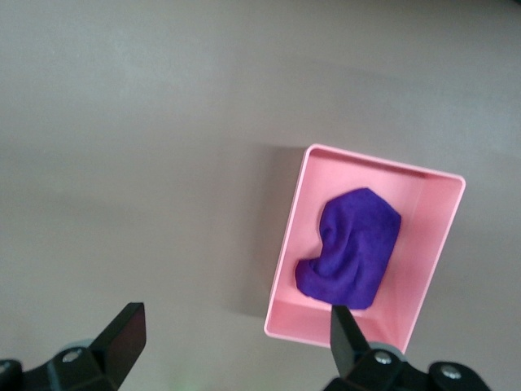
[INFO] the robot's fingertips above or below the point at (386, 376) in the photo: above
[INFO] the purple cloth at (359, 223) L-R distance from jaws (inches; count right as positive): 7
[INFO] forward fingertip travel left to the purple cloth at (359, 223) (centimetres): 40
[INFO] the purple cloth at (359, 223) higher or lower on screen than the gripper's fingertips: higher
